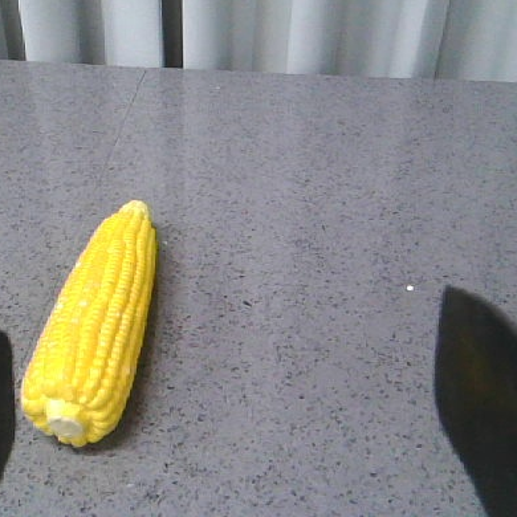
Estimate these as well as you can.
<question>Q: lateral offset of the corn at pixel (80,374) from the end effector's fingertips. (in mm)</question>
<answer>Roughly 67 millimeters to the left for the corn at pixel (80,374).</answer>
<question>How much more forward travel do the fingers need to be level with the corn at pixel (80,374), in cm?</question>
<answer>About 15.4 centimeters.</answer>
